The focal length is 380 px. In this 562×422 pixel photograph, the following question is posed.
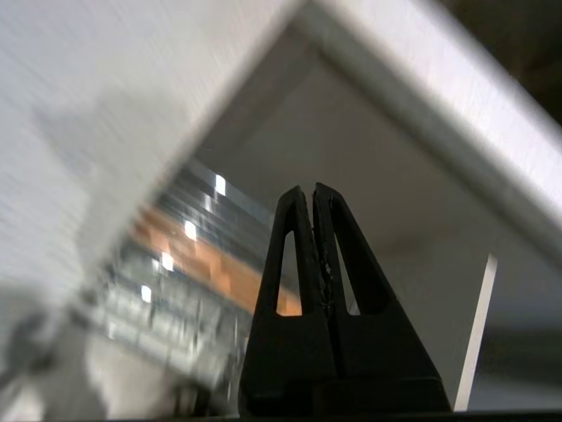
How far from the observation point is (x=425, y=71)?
0.39 meters

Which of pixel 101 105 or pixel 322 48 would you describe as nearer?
pixel 101 105

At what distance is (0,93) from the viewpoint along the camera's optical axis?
23.0cm

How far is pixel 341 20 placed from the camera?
38.5cm

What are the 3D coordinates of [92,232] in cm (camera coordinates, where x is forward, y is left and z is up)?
(22.6, 11.4, -1.3)

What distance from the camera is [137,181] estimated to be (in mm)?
248

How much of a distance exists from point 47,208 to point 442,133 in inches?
14.56

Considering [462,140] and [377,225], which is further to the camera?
[377,225]

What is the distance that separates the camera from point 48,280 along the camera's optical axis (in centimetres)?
20.8

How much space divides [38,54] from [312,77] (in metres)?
0.24

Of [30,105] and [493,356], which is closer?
[30,105]

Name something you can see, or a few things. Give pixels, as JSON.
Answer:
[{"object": "pull-out dish rack", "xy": [190, 263]}]

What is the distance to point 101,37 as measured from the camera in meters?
0.27

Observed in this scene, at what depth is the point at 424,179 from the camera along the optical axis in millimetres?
460

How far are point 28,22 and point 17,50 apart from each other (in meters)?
0.02

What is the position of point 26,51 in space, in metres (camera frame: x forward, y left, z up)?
(0.245, 0.165, 0.103)

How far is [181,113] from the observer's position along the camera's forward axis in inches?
10.91

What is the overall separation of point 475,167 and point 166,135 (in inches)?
13.12
